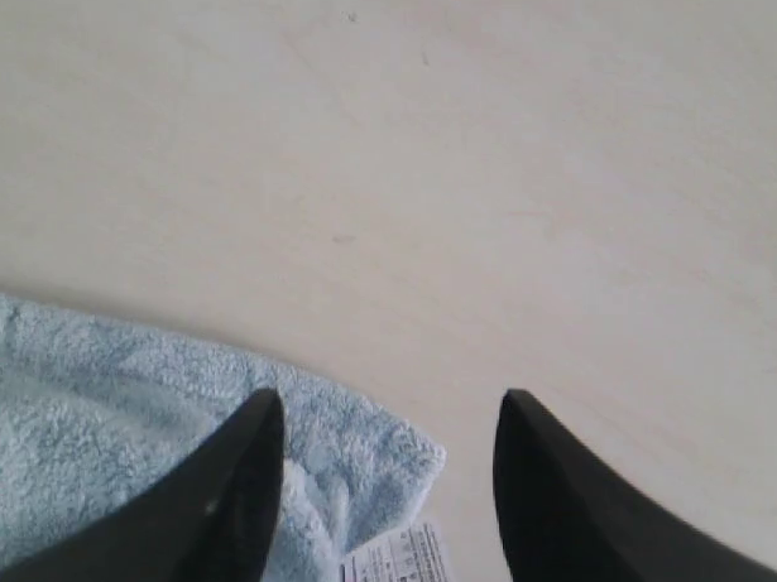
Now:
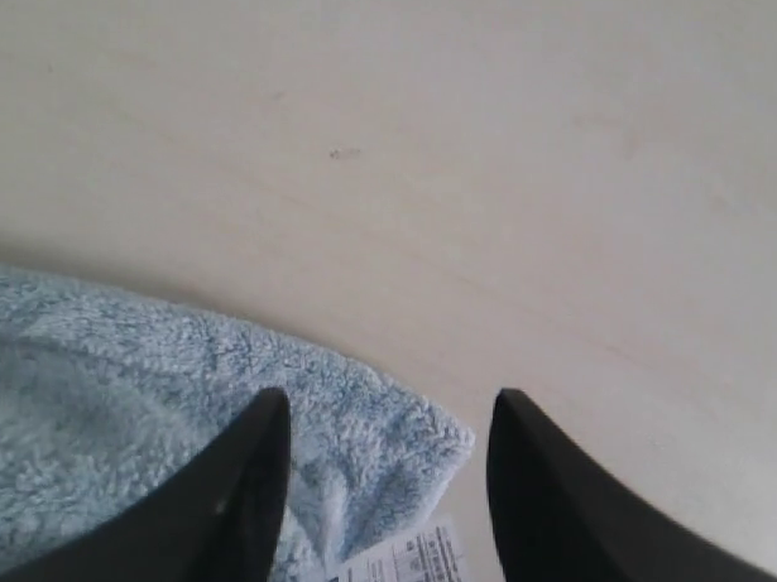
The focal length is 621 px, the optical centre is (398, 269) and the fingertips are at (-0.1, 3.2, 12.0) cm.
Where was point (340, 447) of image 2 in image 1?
[343, 459]
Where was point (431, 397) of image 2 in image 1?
[412, 420]
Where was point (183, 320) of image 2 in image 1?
[231, 355]
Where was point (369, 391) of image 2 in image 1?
[364, 413]
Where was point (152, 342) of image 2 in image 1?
[208, 372]
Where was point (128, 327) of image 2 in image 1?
[192, 360]
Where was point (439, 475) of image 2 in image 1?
[419, 483]
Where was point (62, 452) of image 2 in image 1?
[149, 439]
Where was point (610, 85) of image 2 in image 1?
[540, 184]
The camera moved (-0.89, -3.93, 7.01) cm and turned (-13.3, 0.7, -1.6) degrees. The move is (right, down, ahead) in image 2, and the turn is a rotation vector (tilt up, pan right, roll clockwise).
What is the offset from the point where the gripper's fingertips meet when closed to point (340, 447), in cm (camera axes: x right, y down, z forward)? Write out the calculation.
In image 1: (343, 459)
Lens distortion: small
With the camera's turn undone = (343, 459) rotated by (13.3, -0.7, 1.6) degrees = (335, 308)
Disparity in y = 308 - 447 = -139 px
Pixels from centre = 308 - 269 = 39 px
Depth = (focal length * move down - pixels from centre * move ahead) / disparity = (621 * (-3.93) - 39 * 7.01) / (-139) = (-2440.53 - 273.39) / (-139) = -2713.92 / (-139) = 19.5 cm
Right of the camera = (x - centre x) * depth / focal length = (340 - 398) * 19.5 / 621 = -1.8 cm
Down from the camera = (y - centre y) * depth / focal length = (447 - 269) * 19.5 / 621 = 5.6 cm
From the fingertips = (right, down, depth) - fingertips = (-1.8, 5.6, 19.5) - (-0.1, 3.2, 12.0) = (-1.7, 2.4, 7.5) cm
Is that point where the fingertips would close? no
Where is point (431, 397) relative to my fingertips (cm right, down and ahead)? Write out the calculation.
In image 1: (412, 420)
Lens distortion: small
With the camera's turn undone = (412, 420) rotated by (13.3, -0.7, 1.6) degrees = (402, 273)
Disparity in y = 273 - 397 = -124 px
Pixels from centre = 273 - 269 = 4 px
Depth = (focal length * move down - pixels from centre * move ahead) / disparity = (621 * (-3.93) - 4 * 7.01) / (-124) = (-2440.53 - 28.04) / (-124) = -2468.57 / (-124) = 19.9 cm
Right of the camera = (x - centre x) * depth / focal length = (431 - 398) * 19.9 / 621 = 1.1 cm
Down from the camera = (y - centre y) * depth / focal length = (397 - 269) * 19.9 / 621 = 4.1 cm
From the fingertips = (right, down, depth) - fingertips = (1.1, 4.1, 19.9) - (-0.1, 3.2, 12.0) = (1.2, 0.9, 7.9) cm
Is that point where the fingertips would close? no
